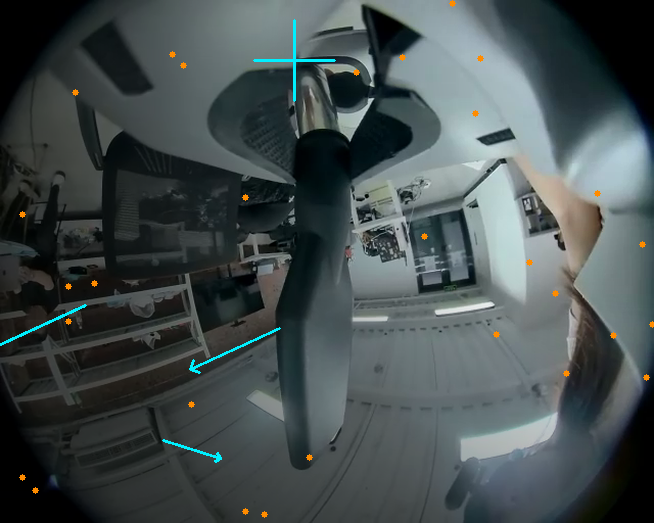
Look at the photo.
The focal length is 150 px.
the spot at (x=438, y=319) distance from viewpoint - 10.2 ft
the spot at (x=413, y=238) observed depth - 16.1 ft
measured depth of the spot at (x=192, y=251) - 1.6 ft
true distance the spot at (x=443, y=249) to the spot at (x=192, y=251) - 19.7 ft
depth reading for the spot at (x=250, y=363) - 9.4 ft
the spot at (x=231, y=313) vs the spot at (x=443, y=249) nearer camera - the spot at (x=231, y=313)
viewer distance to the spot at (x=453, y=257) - 14.1 ft
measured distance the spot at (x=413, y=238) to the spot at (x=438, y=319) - 9.4 ft
